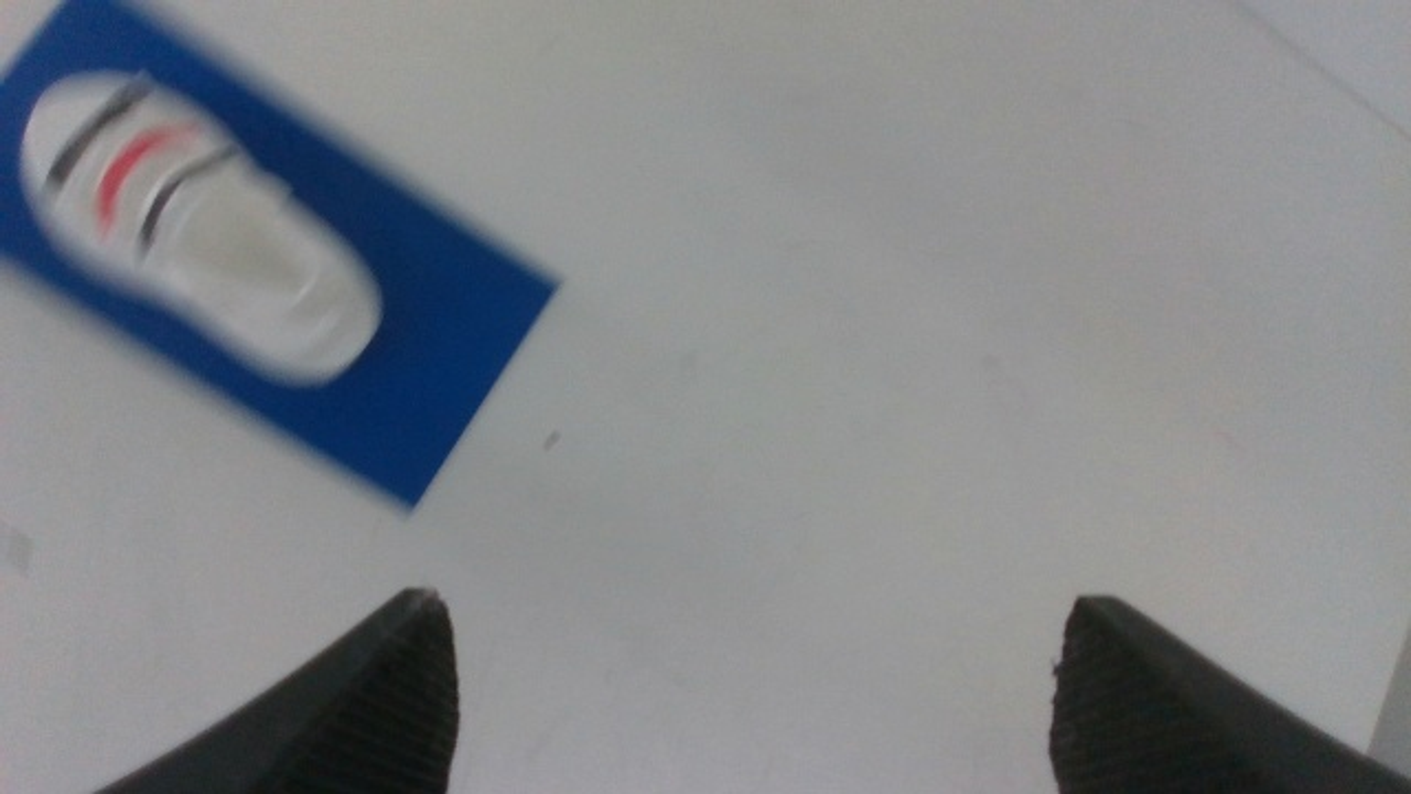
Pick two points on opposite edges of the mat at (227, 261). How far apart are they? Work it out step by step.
Actual size ≈ 9.8 cm
Edges: (166, 356), (312, 131)
Size in pixels = √((312 - 166)² + (356 - 131)²) = 268 px
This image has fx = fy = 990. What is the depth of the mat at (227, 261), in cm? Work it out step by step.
Depth = focal length × actual size / size in pixels = 990 × 9.8 / 268 = 36.2 cm
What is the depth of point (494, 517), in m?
0.364
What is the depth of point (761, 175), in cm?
41.0
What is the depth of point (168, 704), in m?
0.330
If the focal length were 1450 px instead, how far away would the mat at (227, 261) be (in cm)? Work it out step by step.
Depth = focal length × actual size / size in pixels = 1450 × 9.8 / 268 = 53.0 cm
